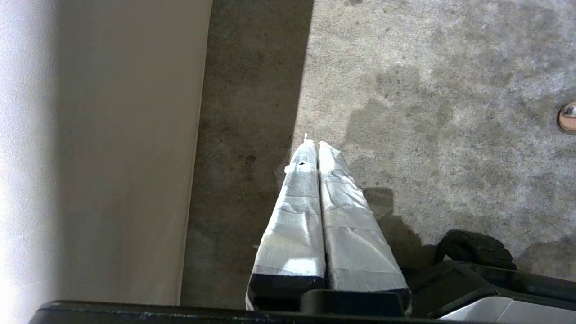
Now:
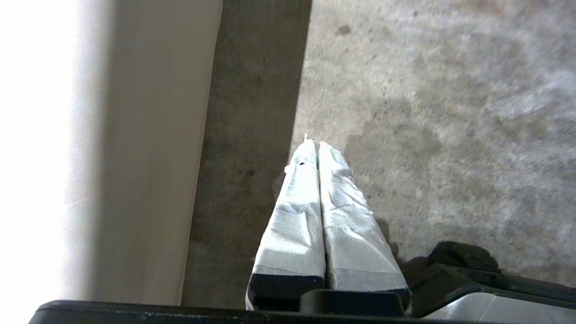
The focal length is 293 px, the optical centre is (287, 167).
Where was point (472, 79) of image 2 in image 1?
[496, 55]
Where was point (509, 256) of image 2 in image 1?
[522, 246]
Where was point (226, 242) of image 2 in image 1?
[227, 229]
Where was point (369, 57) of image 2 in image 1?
[382, 30]
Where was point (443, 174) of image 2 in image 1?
[457, 160]
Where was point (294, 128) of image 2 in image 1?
[299, 110]
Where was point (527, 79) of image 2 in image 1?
[558, 55]
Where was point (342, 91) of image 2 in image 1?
[351, 69]
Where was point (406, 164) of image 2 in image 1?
[417, 149]
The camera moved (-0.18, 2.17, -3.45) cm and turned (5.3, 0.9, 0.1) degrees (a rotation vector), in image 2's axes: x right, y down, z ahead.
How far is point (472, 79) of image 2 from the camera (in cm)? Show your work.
Match in image 1: (496, 55)
Lens distortion: small
With the camera's turn undone = (496, 55) rotated by (-5.3, -0.9, -0.1) degrees = (483, 86)
Shift in x = 483 - 472 = 11 px
Pixels from centre = 483 - 287 = 196 px
Depth = (focal length * move right - pixels from centre * move ahead) / shift = (293 * (-0.18) - 196 * (-3.45)) / 11 = (-52.74 - (-676.2)) / 11 = 623.46 / 11 = 56.7 cm
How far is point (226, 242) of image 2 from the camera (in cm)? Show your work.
Match in image 1: (227, 229)
Lens distortion: small
With the camera's turn undone = (227, 229) rotated by (-5.3, -0.9, -0.1) degrees = (221, 258)
Shift in y = 258 - 242 = 16 px
Pixels from centre = 258 - 167 = 91 px
Depth = (focal length * move down - pixels from centre * move ahead) / shift = (293 * 2.17 - 91 * (-3.45)) / 16 = (635.81 - (-313.95)) / 16 = 949.76 / 16 = 59.4 cm
